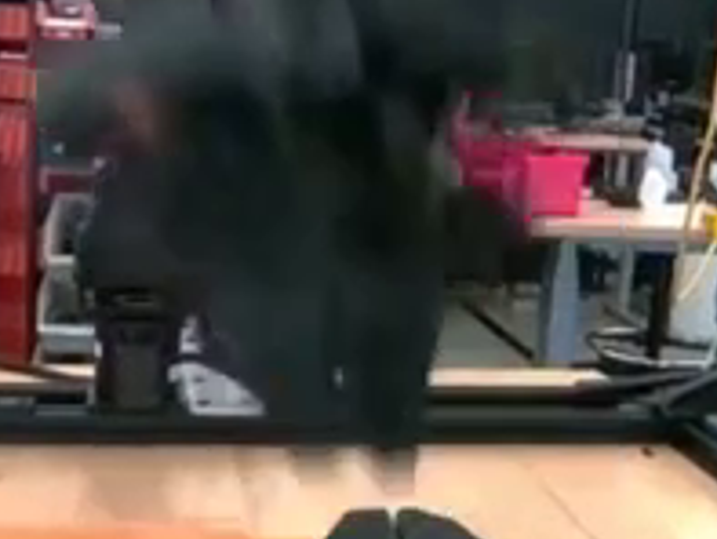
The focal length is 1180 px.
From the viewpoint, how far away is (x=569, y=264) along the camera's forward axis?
2701mm

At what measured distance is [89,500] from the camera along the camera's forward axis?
635 millimetres

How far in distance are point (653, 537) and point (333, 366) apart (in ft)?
1.270

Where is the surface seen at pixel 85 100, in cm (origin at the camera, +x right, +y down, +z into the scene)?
(-6.4, -3.9, 27.6)

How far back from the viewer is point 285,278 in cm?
29.5

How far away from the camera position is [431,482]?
693 mm

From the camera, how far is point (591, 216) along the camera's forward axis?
251.6cm

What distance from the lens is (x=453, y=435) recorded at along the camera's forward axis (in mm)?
768

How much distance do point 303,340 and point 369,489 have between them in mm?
402

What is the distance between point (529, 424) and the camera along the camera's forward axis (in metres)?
0.779

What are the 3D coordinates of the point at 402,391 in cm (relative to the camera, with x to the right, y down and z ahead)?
(1.1, 3.3, 31.8)

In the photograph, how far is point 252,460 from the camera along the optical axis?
2.352ft

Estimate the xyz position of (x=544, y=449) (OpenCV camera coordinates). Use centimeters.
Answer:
(11.8, 11.7, 76.5)

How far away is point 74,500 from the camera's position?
634 millimetres
